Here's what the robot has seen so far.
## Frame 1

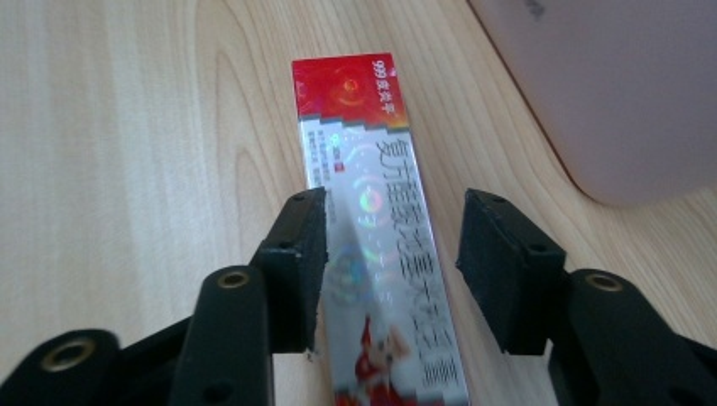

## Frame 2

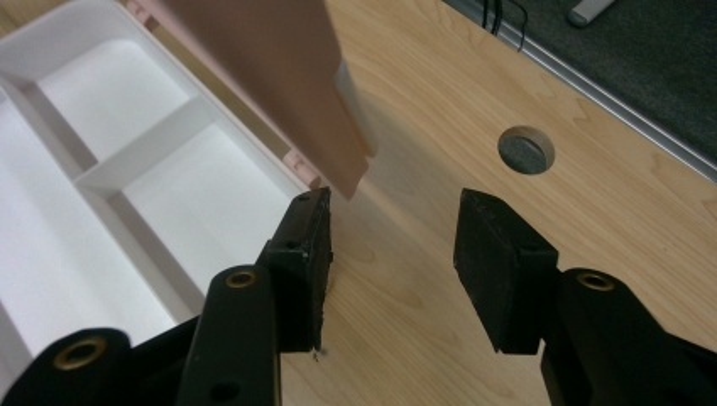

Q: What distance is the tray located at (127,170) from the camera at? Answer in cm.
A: 18.9 cm
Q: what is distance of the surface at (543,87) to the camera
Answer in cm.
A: 34.8 cm
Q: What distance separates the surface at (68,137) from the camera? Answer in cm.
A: 20.8 cm
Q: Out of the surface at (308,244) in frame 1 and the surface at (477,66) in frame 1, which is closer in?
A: the surface at (308,244) in frame 1
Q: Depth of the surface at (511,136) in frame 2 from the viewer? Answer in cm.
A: 32.9 cm
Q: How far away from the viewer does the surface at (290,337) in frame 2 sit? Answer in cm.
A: 7.6 cm
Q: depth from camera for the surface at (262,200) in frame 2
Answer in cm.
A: 19.3 cm
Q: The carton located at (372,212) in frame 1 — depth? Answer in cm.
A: 12.4 cm
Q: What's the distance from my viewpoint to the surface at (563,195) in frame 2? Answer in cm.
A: 30.7 cm
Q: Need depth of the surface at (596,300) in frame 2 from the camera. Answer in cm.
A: 6.2 cm
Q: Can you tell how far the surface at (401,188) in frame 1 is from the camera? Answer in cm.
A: 12.7 cm
